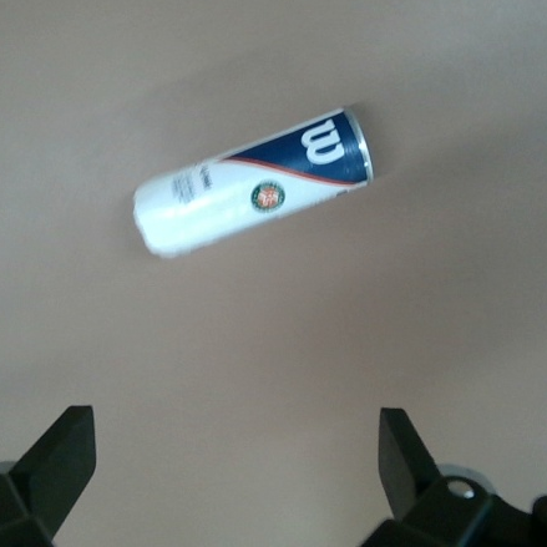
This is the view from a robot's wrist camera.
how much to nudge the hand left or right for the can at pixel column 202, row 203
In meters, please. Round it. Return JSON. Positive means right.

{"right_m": -0.05}

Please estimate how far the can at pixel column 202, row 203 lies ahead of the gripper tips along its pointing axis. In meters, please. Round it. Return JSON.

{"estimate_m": 0.26}

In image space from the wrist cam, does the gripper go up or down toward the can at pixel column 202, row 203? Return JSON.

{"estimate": "up"}

